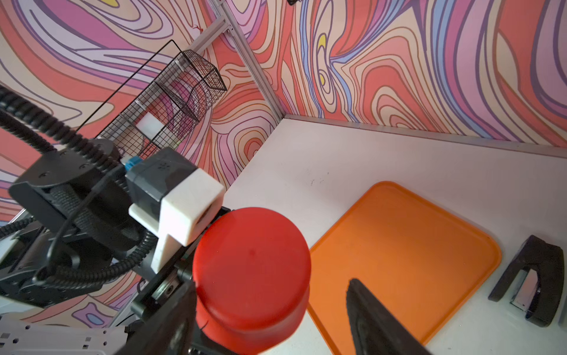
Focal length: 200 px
1. how far away is the point at x=164, y=13 from the camera in this shot
I need it in millimetres.
565 mm
2. Checking: how far is the point at x=494, y=30 from my camera right now? I need it in millimetres.
316 mm
3. Estimate the real-world distance between the point at x=164, y=13 and the point at x=397, y=24. I need it in millimetres.
604 mm
4. Compared to the point at x=397, y=24, how much farther from the lens is the point at x=306, y=197? I need it in millimetres.
172 mm
